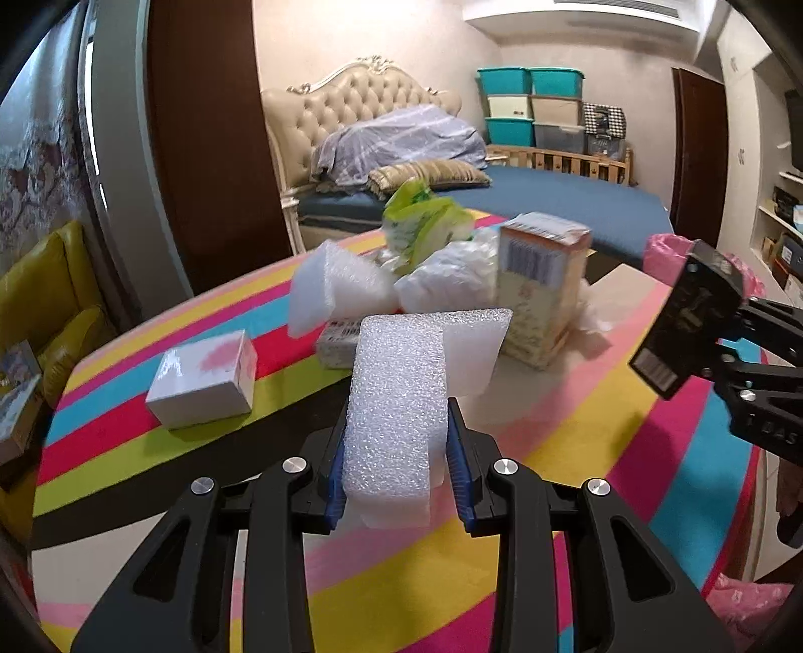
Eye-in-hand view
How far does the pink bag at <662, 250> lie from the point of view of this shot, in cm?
31.7cm.
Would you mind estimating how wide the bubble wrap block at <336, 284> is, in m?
0.076m.
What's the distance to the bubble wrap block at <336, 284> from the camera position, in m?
0.208m.
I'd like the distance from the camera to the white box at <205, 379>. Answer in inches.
7.6in.
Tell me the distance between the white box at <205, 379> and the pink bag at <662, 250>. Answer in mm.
551mm.
